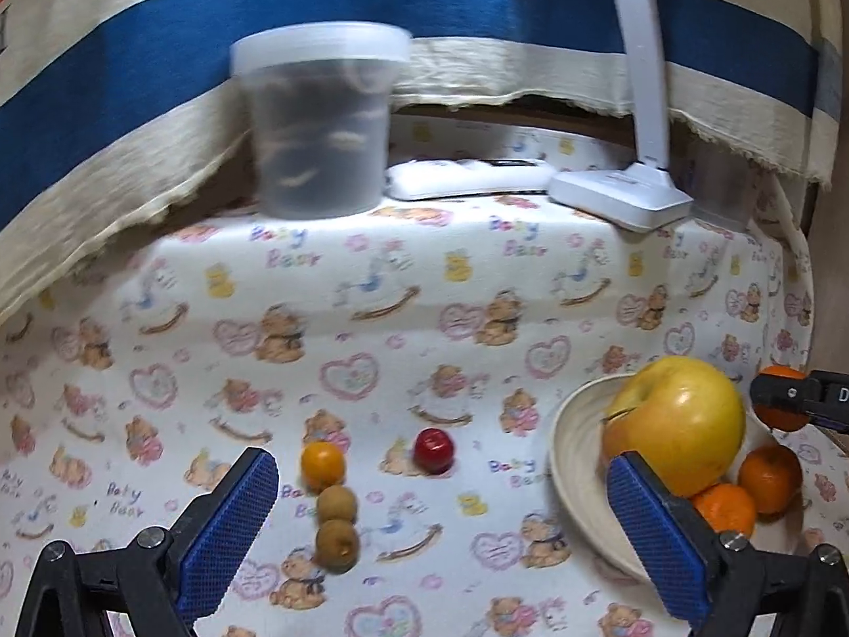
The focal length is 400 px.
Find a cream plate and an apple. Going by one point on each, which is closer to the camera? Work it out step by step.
Cream plate: pixel (578, 427), depth ≈ 26.7 cm
Apple: pixel (432, 450), depth ≈ 24.0 cm
Depths: 24.0 < 26.7
Closer: apple
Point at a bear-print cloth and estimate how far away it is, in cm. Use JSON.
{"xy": [475, 626], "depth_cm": 15.6}
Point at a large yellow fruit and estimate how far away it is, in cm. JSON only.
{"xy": [679, 412], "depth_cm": 17.5}
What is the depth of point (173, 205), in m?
0.177
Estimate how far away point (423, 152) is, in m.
0.299
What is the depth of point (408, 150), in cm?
29.6
